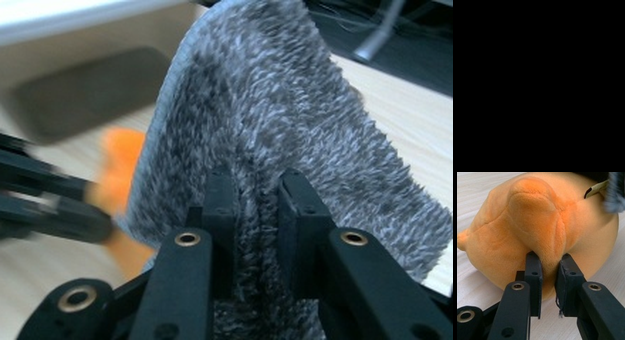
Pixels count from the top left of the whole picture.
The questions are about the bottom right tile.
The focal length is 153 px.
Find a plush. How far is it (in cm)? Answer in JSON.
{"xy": [536, 231], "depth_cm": 8.9}
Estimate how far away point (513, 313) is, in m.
0.056
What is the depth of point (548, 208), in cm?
8.5
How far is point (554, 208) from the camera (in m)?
0.087
